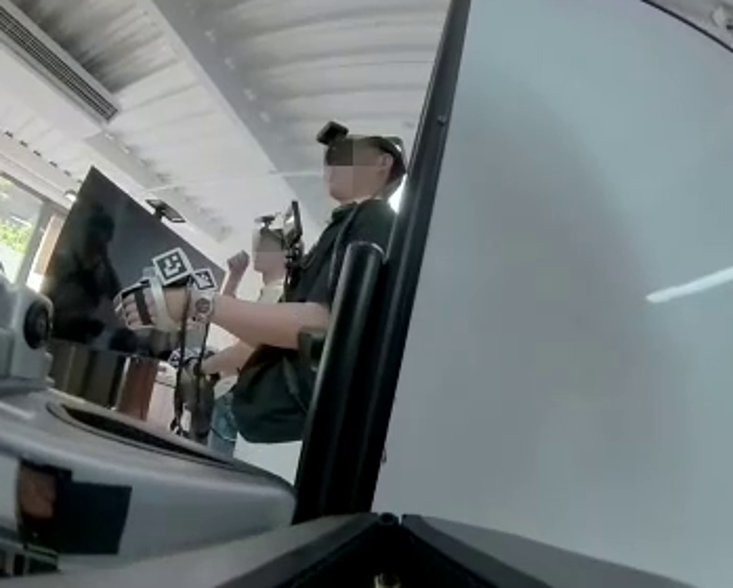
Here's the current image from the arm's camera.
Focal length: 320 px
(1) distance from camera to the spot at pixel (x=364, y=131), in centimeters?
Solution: 224.6 centimeters.
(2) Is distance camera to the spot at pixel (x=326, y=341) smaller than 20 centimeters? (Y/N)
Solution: Y.
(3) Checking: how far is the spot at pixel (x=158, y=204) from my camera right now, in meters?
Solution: 1.538 meters.
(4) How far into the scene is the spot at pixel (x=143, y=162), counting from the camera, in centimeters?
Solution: 288.2 centimeters.
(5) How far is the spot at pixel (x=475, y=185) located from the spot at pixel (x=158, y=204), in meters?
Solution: 1.812 meters.
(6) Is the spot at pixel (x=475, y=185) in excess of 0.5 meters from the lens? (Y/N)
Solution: N.
